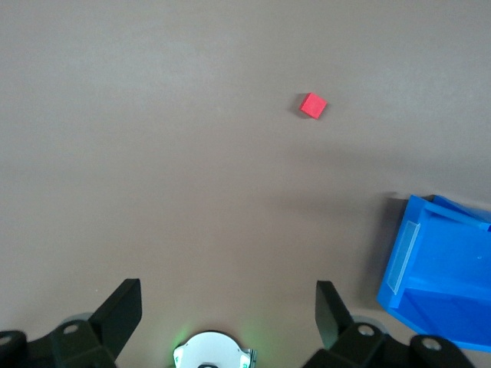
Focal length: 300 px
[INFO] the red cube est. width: 4.0 centimeters
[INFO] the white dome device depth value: 70.5 centimeters
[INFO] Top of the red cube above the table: 2.3 centimeters
